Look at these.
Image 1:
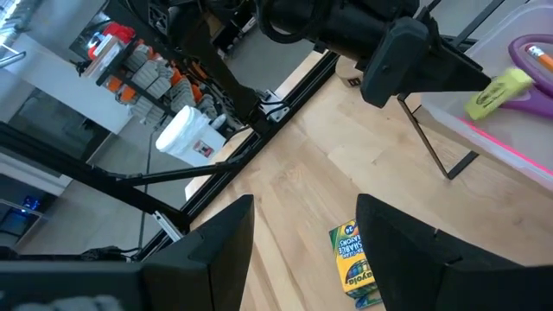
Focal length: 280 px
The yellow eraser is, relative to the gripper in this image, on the right.
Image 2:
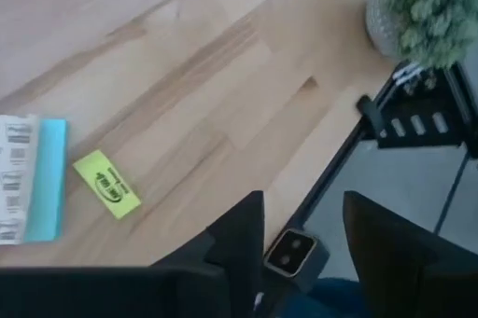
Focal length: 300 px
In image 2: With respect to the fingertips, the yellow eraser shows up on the left side of the frame.
